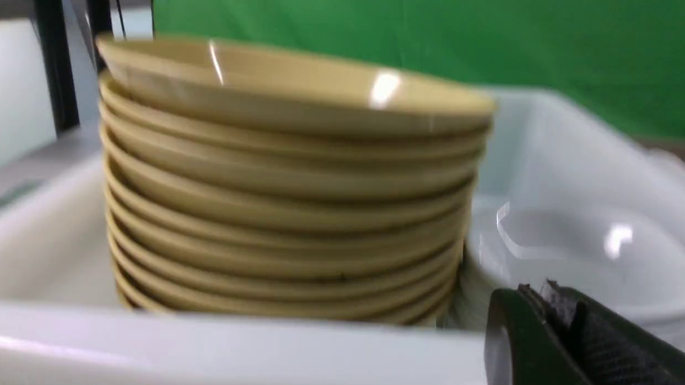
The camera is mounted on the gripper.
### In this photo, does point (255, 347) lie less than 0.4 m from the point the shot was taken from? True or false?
True.

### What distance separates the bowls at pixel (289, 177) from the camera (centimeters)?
19.4

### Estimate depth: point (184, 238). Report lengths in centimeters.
21.4

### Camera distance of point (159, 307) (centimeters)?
22.8

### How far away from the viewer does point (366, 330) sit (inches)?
7.4

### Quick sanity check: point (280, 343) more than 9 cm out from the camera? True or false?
True.

